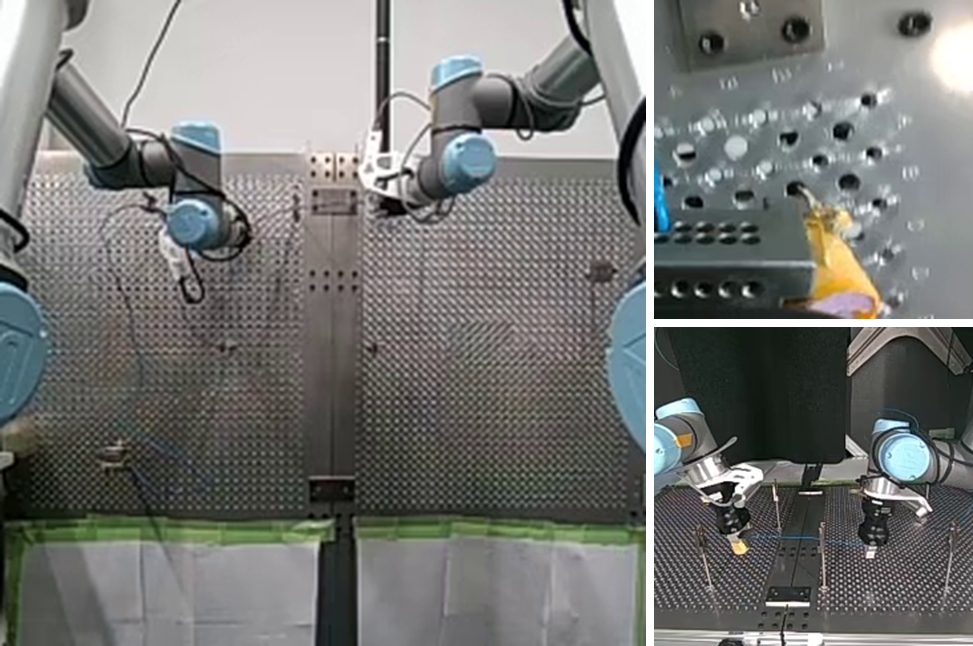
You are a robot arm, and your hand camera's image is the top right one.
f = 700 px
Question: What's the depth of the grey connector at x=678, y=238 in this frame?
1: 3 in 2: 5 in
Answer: 2

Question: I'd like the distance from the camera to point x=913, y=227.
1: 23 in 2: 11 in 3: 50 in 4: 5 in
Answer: 2

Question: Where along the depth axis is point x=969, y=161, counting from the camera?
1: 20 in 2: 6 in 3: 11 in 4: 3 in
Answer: 3

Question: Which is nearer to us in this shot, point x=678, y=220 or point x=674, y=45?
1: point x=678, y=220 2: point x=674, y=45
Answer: 1

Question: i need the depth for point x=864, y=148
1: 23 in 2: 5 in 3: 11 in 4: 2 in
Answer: 3

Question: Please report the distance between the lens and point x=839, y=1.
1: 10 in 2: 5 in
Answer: 1

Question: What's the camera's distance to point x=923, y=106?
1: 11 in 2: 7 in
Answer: 1

